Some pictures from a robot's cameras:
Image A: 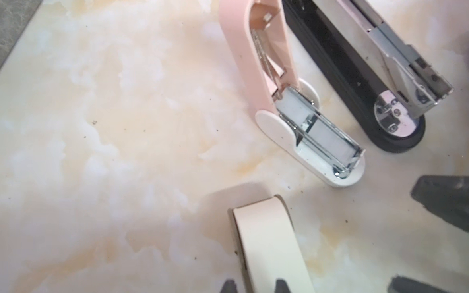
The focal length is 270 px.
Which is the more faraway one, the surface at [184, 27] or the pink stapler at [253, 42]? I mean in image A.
surface at [184, 27]
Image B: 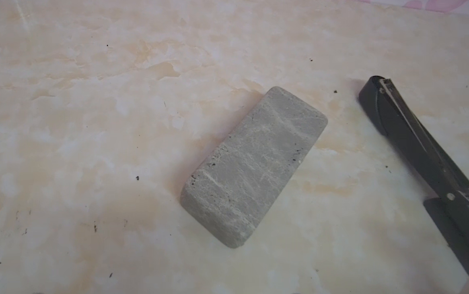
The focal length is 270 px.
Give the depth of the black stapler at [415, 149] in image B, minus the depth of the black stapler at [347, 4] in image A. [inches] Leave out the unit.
7.3
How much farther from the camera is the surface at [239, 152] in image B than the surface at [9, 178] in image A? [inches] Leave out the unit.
4.2
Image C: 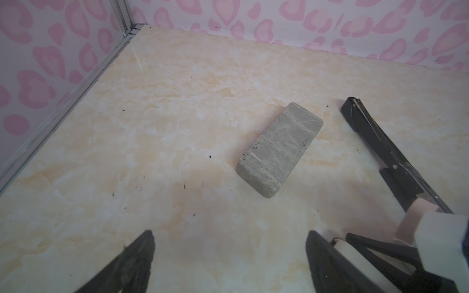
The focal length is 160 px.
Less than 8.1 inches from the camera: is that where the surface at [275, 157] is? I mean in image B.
no
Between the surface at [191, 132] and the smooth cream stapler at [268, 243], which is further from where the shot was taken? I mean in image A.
surface at [191, 132]
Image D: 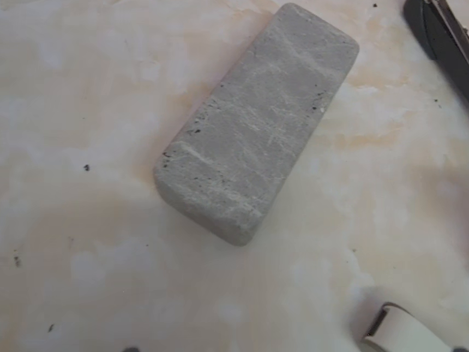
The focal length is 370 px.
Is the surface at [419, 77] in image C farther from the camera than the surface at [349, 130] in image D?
yes
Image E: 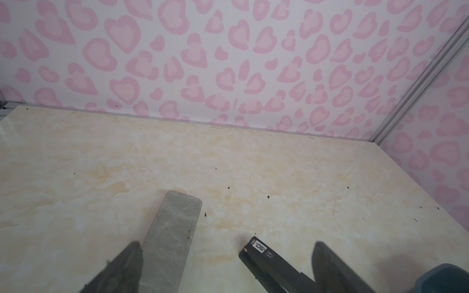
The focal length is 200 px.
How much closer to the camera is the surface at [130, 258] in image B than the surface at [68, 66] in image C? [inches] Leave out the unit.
6.0
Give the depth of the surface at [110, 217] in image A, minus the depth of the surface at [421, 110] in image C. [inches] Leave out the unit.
-8.7
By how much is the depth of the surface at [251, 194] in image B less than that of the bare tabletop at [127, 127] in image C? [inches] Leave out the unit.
2.0
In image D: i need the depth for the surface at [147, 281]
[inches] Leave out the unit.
8.7
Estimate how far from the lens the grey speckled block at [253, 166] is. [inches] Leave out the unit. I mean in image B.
9.8
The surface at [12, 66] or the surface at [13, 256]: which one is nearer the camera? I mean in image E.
surface at [13, 256]
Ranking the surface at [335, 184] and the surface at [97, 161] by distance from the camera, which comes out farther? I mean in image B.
surface at [335, 184]
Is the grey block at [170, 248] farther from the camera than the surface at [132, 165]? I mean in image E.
no
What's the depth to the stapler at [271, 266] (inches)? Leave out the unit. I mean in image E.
12.0
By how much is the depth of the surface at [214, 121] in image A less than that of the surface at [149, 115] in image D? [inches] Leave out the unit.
4.1
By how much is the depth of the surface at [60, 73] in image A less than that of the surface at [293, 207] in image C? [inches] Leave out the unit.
2.8
